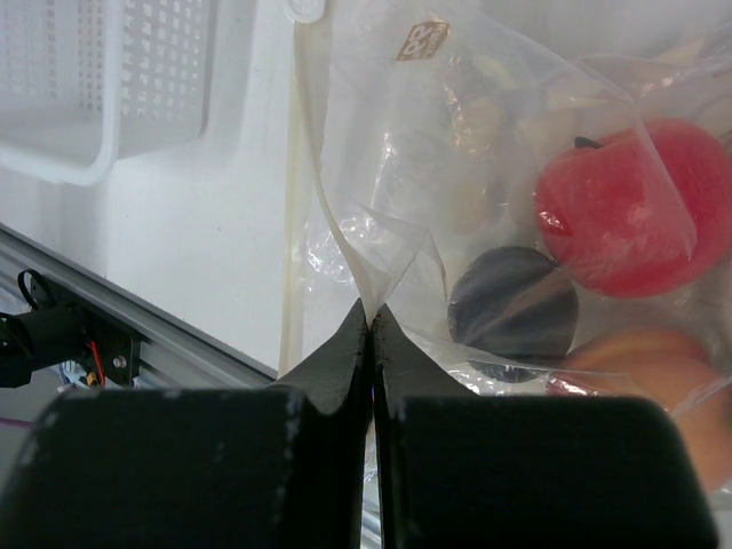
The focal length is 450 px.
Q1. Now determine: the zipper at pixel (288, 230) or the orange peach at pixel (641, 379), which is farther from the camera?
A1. zipper

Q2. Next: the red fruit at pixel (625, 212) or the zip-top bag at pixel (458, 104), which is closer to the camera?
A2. red fruit

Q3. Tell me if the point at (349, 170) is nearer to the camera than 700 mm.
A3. Yes.

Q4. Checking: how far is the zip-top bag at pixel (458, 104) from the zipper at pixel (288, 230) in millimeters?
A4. 153

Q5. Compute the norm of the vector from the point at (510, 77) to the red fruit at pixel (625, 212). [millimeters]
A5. 106

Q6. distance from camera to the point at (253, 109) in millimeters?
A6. 337

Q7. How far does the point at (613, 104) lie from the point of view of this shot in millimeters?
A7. 226

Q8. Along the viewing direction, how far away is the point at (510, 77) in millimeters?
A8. 247

